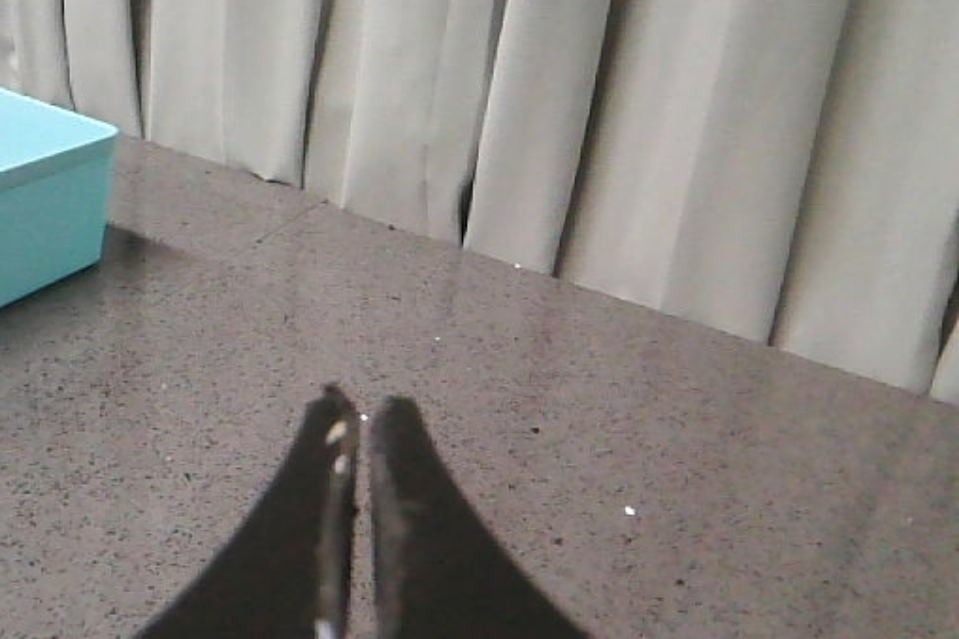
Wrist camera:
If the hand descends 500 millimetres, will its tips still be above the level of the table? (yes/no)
no

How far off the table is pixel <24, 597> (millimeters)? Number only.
0

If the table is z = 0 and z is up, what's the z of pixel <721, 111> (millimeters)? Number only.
166

